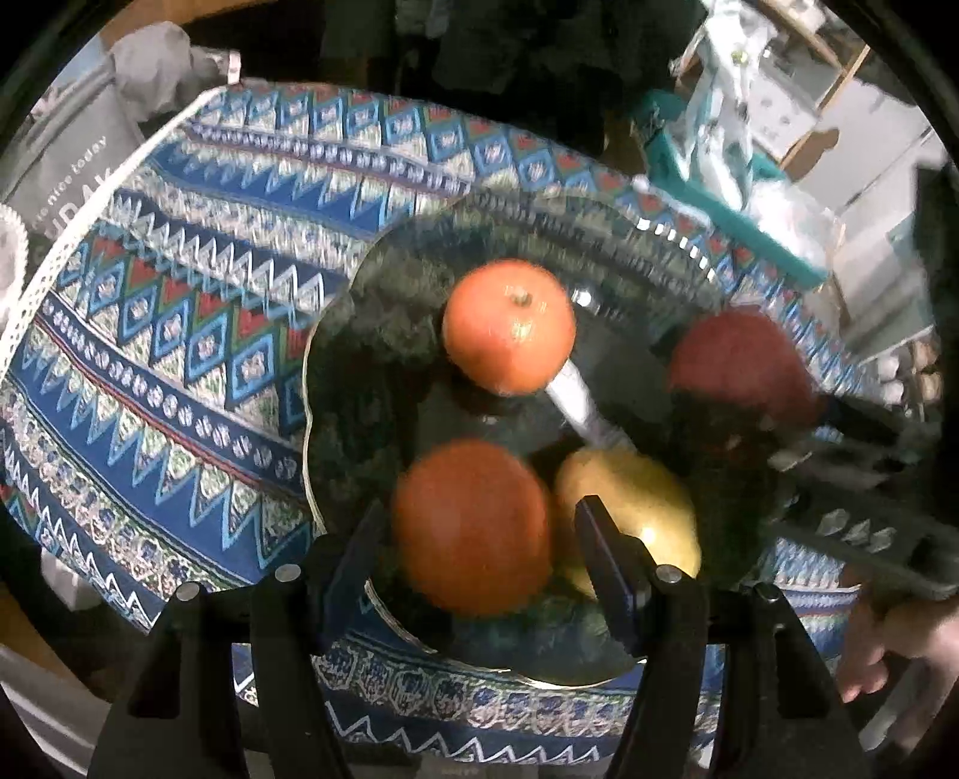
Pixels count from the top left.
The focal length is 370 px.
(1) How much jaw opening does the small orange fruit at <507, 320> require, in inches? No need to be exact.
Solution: 2 in
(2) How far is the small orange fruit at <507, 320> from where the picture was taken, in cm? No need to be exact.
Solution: 15 cm
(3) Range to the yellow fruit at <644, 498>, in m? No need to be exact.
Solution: 0.13 m
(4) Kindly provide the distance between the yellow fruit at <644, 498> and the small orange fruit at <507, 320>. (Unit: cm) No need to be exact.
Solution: 9 cm
